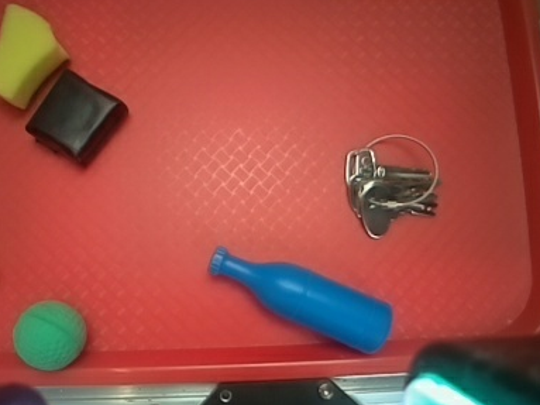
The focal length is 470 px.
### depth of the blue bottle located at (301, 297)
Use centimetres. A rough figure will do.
27 centimetres

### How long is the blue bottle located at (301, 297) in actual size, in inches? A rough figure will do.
4 inches

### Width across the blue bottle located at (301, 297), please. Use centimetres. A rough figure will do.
3 centimetres

